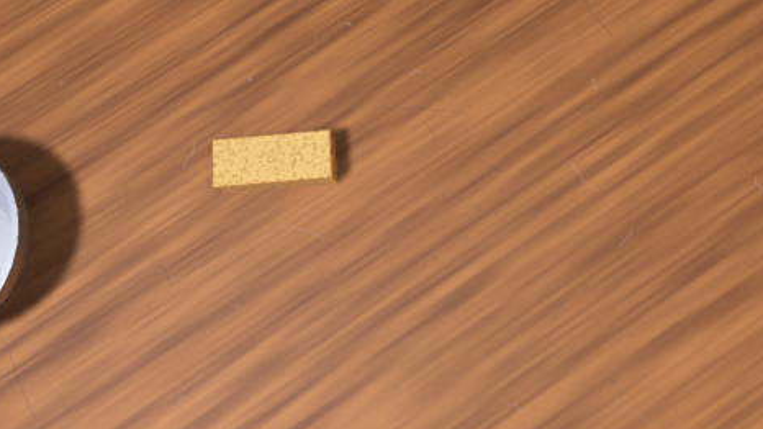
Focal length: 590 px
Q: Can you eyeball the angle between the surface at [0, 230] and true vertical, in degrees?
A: 90°.
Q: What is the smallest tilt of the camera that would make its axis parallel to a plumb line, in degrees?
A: 9°.
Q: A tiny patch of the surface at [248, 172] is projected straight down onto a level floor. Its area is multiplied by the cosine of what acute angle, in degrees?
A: 1°.
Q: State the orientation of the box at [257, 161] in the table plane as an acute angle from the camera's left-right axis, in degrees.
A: 4°.
